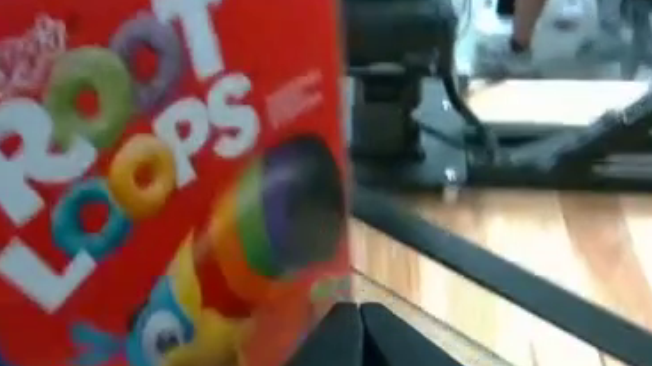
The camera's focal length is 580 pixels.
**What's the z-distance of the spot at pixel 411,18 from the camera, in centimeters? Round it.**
~38 cm

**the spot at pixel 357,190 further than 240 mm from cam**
Yep

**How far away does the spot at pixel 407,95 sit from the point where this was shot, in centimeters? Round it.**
~43 cm

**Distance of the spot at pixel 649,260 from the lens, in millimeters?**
~389 mm

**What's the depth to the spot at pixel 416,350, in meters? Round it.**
~0.08 m

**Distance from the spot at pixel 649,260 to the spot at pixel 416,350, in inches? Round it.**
~15 in

